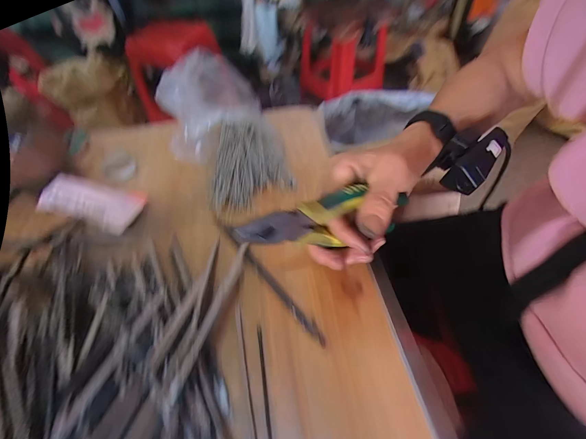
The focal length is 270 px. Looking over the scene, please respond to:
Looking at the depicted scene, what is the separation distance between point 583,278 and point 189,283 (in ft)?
1.13

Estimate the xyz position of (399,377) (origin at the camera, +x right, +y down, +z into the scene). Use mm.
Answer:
(83, 124, 210)

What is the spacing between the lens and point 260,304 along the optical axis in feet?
0.81

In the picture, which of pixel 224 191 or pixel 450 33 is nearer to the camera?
pixel 224 191

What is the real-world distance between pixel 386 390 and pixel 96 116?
157.5cm

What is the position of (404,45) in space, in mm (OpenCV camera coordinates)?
(718, -1124, 1729)

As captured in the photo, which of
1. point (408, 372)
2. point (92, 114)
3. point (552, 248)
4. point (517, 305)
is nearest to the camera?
point (408, 372)

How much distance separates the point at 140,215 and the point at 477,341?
46.3 centimetres

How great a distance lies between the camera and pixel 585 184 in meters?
0.22

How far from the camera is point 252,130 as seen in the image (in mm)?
360

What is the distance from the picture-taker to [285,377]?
221 millimetres

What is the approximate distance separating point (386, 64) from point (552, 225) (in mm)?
1782

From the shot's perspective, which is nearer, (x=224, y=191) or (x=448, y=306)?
(x=224, y=191)

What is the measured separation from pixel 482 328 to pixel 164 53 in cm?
149.8

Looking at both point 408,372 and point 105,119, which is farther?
point 105,119

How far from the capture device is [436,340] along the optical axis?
1.244 feet

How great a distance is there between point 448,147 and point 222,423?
0.981ft

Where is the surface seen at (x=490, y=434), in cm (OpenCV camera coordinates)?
(23.2, 25.2, 31.4)

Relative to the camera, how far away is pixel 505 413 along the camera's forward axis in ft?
1.05

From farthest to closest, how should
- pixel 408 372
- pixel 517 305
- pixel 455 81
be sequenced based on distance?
pixel 517 305 > pixel 455 81 > pixel 408 372

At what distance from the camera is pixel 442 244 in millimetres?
388

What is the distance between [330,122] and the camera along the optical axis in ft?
2.33

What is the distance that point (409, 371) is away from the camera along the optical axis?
0.21 meters
